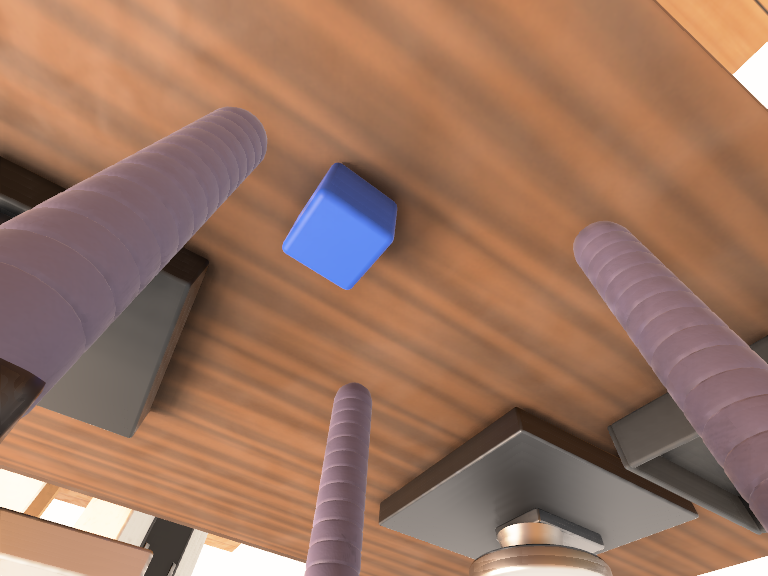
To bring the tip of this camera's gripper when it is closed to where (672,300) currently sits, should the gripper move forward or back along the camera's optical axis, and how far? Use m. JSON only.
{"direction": "back", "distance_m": 0.053}

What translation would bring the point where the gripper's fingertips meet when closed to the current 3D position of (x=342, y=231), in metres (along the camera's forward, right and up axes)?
(-0.002, -0.020, 0.014)

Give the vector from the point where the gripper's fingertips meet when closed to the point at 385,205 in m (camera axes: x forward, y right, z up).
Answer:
(0.012, -0.005, 0.026)

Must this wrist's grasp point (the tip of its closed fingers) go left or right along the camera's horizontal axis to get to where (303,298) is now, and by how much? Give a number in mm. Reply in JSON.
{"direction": "left", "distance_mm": 46}

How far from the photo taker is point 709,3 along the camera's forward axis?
734 millimetres

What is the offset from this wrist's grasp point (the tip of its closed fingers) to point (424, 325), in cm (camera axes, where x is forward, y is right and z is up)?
(6.3, 1.6, -2.6)

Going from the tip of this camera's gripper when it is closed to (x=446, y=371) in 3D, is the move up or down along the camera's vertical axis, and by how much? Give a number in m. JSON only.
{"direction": "down", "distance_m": 0.054}

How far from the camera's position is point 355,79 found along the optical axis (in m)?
0.138

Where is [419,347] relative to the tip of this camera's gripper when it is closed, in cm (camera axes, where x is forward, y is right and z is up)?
(7.3, 1.4, -3.9)

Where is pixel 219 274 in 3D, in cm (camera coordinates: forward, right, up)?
(19.4, -8.2, 0.7)

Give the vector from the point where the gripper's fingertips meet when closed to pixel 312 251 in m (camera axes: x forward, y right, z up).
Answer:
(0.004, -0.032, 0.008)

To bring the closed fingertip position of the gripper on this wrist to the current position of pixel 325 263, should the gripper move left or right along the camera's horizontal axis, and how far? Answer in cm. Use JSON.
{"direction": "left", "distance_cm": 2.7}

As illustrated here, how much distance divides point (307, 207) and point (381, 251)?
0.031 m

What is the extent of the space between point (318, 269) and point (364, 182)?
4.0cm

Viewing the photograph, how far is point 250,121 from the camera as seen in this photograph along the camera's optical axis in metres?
0.101

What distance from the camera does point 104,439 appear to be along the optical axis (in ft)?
0.971

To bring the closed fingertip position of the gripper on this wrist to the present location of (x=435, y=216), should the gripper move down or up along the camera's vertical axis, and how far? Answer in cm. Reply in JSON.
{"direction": "up", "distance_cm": 2.5}

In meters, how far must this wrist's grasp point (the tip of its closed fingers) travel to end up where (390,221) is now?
0.020

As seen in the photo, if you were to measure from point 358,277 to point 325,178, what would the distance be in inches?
1.52

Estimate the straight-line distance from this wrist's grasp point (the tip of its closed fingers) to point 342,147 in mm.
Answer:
55
